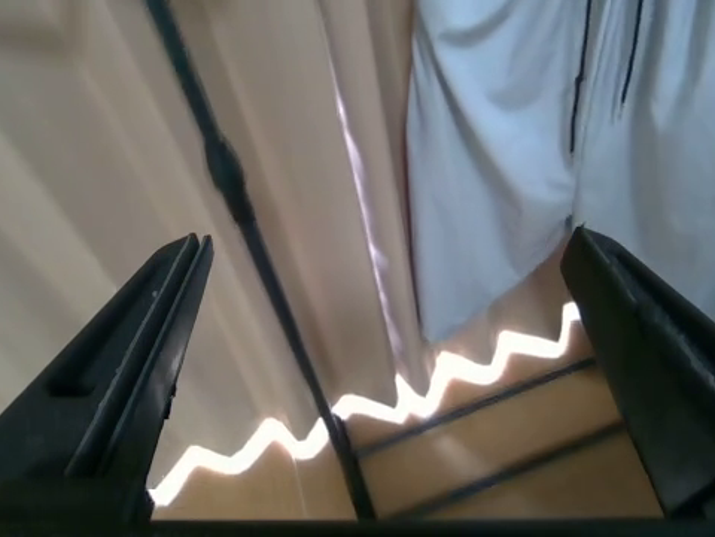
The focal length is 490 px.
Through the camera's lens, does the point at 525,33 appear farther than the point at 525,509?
No

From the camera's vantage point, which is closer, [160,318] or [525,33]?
[160,318]

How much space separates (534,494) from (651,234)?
0.62m

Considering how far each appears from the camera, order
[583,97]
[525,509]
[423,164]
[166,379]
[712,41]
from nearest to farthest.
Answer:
[166,379]
[712,41]
[583,97]
[423,164]
[525,509]

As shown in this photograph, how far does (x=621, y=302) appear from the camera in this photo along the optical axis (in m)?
0.14

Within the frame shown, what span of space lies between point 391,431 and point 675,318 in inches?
42.74

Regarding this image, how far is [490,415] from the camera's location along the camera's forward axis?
1.14 metres

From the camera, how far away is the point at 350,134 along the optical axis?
28.45 inches

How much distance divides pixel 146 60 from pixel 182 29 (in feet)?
0.23

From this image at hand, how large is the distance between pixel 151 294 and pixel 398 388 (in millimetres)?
1033

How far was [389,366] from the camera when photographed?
42.83 inches

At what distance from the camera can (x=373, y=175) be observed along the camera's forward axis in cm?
76.7

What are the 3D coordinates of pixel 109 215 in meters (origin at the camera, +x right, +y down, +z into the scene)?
(-0.364, -0.078, 0.704)

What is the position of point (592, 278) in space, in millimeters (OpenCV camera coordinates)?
(77, 3, 160)

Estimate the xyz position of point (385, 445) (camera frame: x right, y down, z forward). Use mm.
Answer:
(64, 413, 1131)

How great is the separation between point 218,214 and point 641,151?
0.59m

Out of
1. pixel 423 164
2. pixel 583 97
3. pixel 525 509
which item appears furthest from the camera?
pixel 525 509

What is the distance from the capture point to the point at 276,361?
98.7cm

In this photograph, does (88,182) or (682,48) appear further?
(88,182)

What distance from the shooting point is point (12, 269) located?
28.62 inches

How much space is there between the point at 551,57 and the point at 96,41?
1.810 ft

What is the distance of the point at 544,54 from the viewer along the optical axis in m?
0.59

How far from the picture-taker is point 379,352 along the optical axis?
3.450 ft
